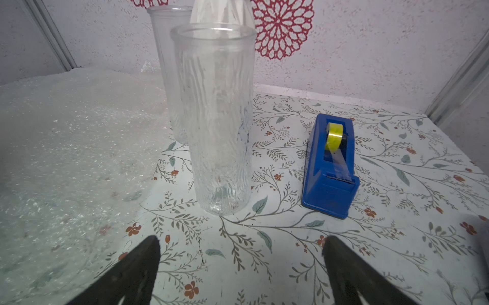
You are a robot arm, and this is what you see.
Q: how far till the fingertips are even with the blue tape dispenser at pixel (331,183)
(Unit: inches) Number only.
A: 4.3
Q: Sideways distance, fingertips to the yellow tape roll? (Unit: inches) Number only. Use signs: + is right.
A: 5.3
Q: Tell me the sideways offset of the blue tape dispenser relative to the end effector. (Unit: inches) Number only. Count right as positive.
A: 4.3
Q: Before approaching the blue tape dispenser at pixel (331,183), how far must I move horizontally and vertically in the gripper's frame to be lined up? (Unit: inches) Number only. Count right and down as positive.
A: [4.3, 1.6]
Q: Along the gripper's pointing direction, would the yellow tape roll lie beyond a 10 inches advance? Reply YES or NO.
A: NO.
